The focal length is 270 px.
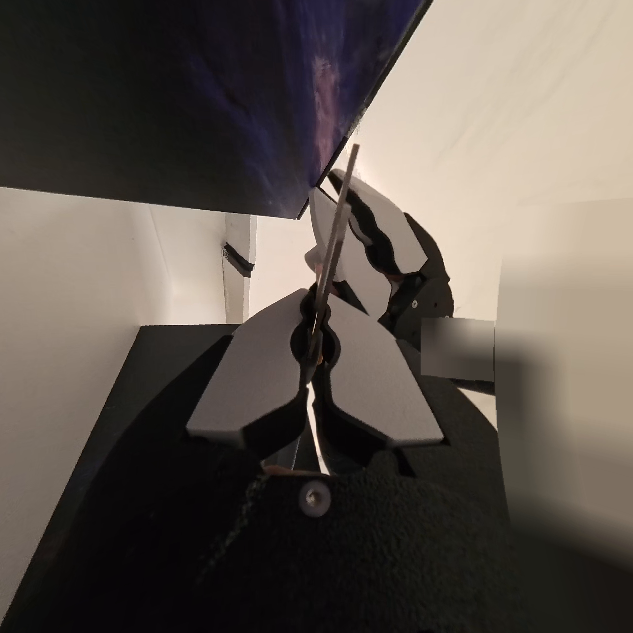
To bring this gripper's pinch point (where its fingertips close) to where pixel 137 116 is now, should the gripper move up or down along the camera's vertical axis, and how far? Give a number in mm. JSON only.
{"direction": "up", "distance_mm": 62}

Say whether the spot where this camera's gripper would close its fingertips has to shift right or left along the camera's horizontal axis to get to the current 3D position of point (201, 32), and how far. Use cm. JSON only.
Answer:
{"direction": "left", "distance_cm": 2.8}

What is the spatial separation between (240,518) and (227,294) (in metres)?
0.744

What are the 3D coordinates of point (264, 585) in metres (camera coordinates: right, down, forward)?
(-0.008, 0.040, 0.039)

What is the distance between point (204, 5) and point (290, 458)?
36.9 centimetres

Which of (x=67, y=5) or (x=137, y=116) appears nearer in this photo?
(x=67, y=5)

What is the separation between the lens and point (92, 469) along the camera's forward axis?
11.48 inches

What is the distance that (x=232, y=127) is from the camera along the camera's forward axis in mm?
101

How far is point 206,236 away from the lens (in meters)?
0.604

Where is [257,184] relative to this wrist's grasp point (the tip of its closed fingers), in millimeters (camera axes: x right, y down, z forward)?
(-31, -61, 3)

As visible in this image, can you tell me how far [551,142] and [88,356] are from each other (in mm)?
897

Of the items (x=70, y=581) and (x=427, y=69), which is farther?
(x=427, y=69)

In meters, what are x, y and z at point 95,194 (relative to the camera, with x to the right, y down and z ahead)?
(-0.134, -0.074, 0.161)

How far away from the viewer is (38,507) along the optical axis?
0.236 m

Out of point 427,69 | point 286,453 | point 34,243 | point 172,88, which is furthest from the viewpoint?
point 427,69

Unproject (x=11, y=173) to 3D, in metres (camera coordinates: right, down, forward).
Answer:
(-0.158, -0.074, 0.138)

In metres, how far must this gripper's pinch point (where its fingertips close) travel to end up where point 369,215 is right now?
0.066

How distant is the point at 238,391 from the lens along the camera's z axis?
74 mm

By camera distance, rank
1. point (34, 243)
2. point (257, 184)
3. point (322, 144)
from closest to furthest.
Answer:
1. point (322, 144)
2. point (257, 184)
3. point (34, 243)

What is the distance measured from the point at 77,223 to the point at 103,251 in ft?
0.197

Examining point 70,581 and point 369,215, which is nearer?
point 70,581

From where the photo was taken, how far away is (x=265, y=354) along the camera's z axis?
87 millimetres

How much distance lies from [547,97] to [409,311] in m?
0.607

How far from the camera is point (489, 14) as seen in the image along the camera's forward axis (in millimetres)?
383

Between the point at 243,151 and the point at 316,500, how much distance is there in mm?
130

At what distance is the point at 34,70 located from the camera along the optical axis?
79 millimetres

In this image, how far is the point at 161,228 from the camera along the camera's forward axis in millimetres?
570
